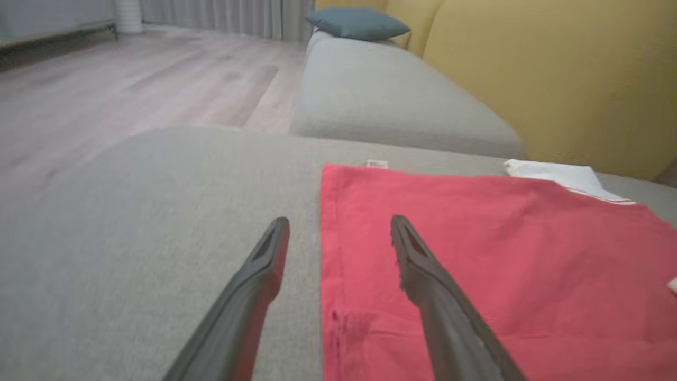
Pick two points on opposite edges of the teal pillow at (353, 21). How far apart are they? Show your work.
True size ≈ 63.3 cm
Edges: (306, 16), (410, 29)
Size in the image = √((410 − 306)² + (29 − 16)²) = 105 px
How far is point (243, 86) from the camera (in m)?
1.636
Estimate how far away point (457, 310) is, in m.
0.066
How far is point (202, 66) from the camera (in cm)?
184.8
